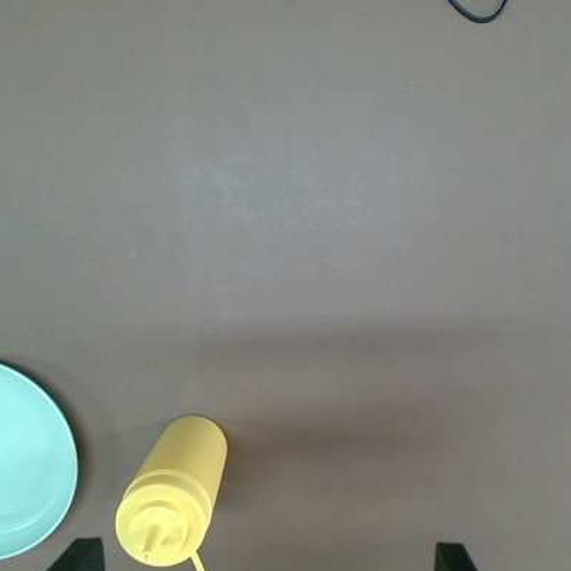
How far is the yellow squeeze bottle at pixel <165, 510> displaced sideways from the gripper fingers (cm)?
8.6 to the left
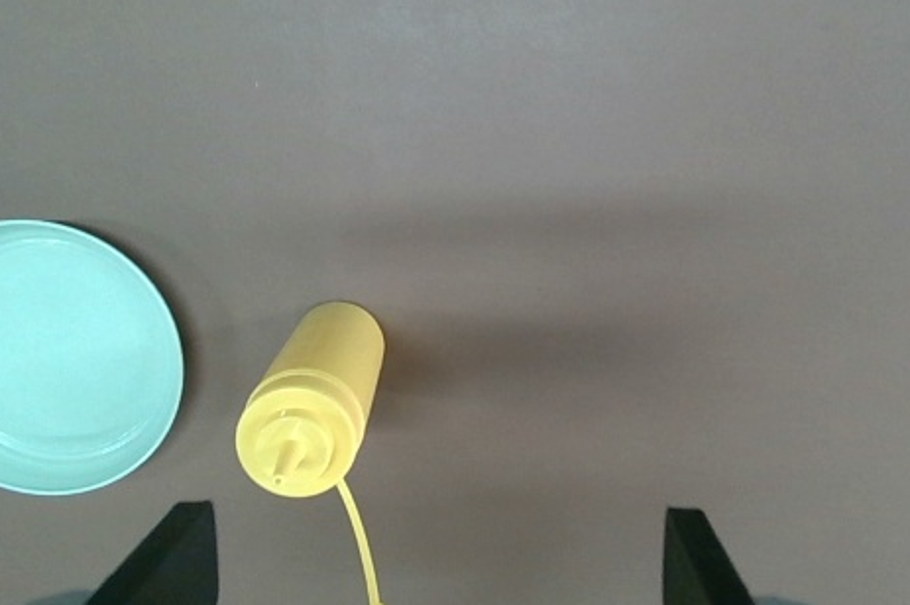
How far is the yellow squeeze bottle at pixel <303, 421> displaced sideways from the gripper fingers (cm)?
8.5 to the left
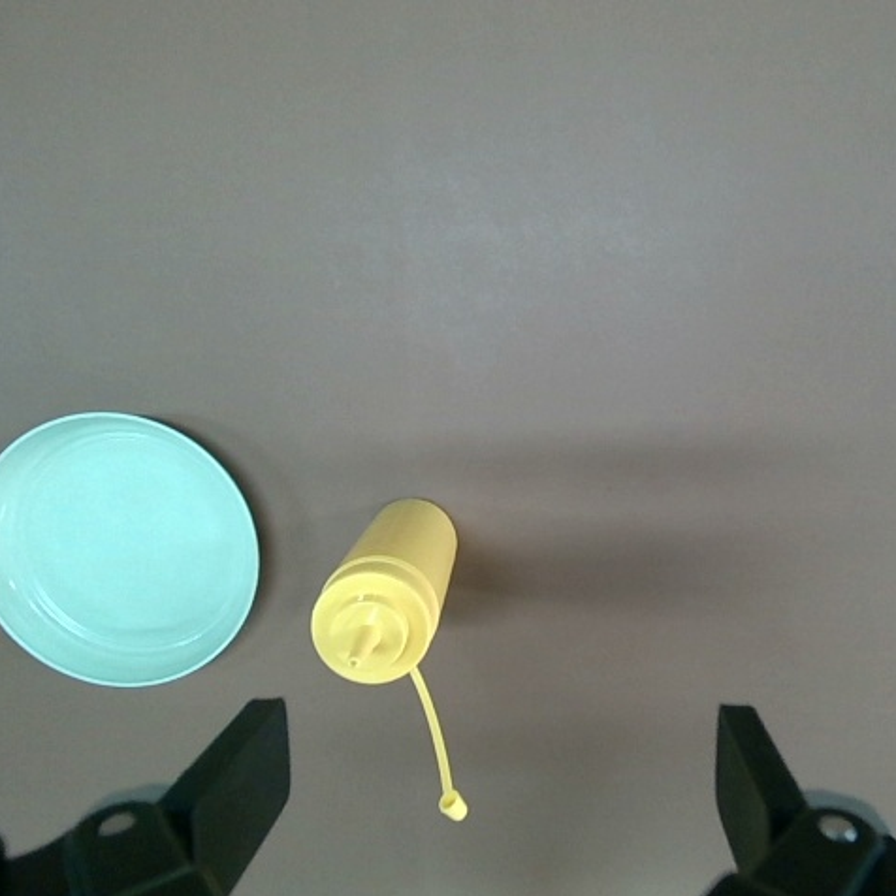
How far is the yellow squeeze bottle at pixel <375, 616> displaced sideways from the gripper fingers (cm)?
7.9 to the left
